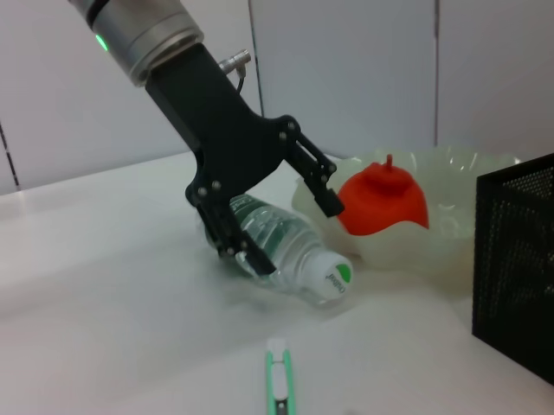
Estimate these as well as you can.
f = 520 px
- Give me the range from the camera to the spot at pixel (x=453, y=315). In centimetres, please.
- approximately 36.8 cm
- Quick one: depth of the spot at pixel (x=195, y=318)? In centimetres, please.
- approximately 39.6 cm
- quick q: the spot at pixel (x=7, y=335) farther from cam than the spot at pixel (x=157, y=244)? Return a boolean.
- false
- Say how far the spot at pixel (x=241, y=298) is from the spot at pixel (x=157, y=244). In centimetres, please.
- approximately 15.3 cm
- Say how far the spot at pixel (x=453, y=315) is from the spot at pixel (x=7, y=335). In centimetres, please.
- approximately 33.0 cm
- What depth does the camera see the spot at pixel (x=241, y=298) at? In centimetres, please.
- approximately 41.5 cm
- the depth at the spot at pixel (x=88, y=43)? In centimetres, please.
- approximately 74.7 cm
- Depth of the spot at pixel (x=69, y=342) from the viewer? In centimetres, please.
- approximately 38.2 cm
